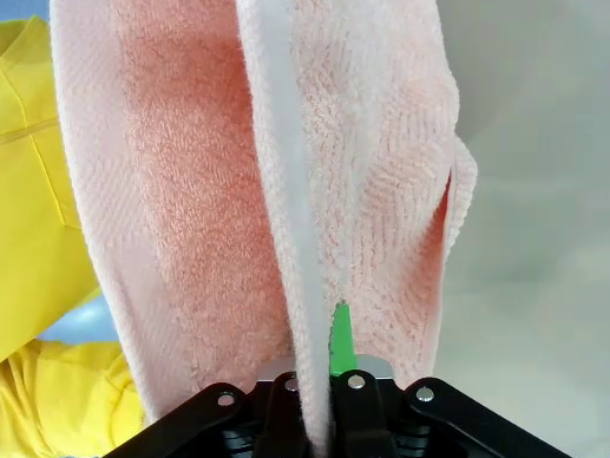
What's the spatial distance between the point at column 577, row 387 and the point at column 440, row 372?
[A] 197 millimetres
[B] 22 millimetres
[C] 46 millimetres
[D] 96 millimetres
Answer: [A]
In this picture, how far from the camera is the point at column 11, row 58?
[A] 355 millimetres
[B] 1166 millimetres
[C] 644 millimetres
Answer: [A]
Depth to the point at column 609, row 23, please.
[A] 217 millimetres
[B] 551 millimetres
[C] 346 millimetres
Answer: [C]
